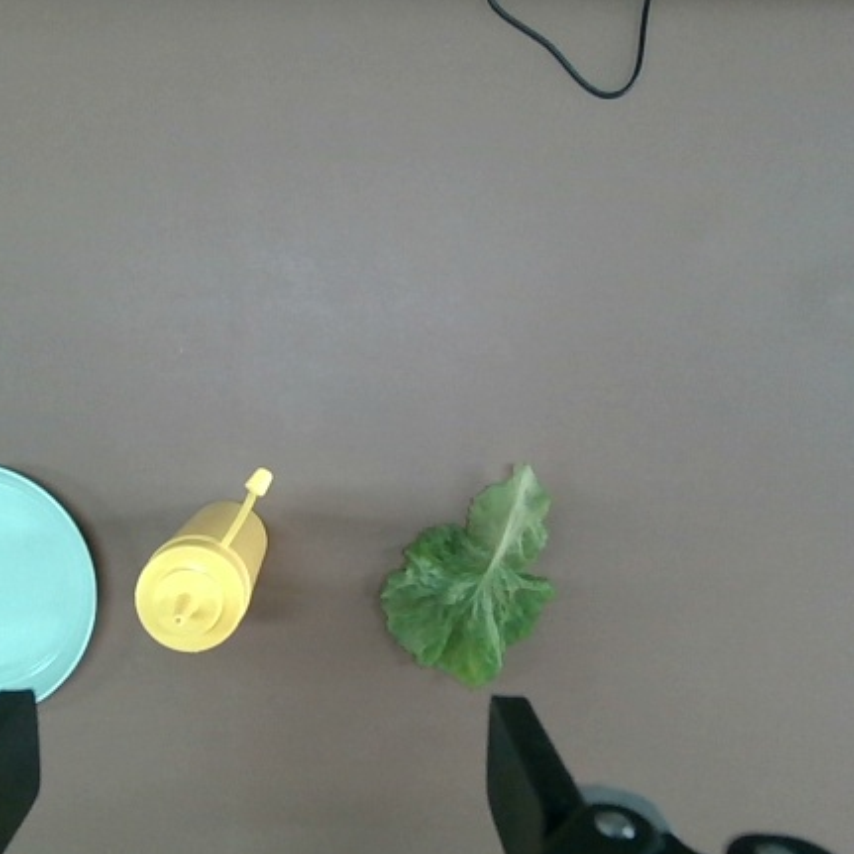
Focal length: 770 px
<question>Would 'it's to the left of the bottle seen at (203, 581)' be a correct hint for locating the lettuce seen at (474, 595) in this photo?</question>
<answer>no</answer>
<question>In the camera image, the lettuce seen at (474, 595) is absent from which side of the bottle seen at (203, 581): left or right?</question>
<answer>left</answer>
